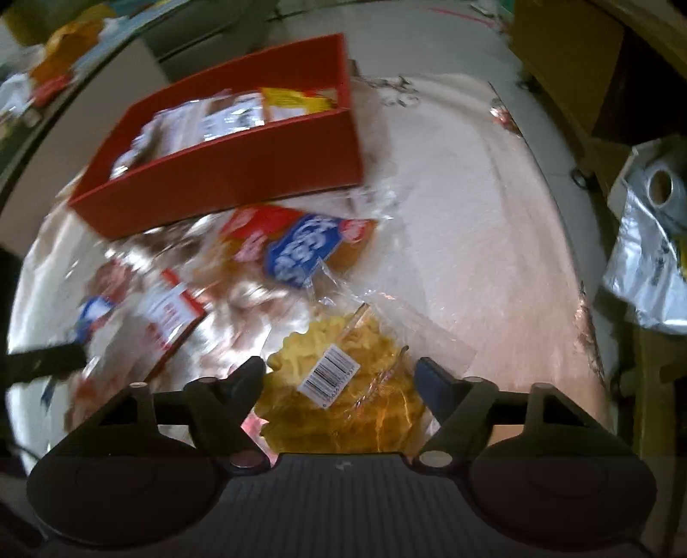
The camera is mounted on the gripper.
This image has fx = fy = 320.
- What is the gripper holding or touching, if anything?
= Its fingers are on either side of a clear bag of yellow wavy food, though it's not clear whether they are touching it.
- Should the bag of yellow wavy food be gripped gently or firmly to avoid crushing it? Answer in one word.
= Gently
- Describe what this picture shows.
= A black gripper is over a shiny, light-coloured surface with several packaged items on it and a red open box holding more packets.
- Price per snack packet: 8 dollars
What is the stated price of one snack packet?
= 8 dollars
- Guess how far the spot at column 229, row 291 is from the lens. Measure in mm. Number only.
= 221
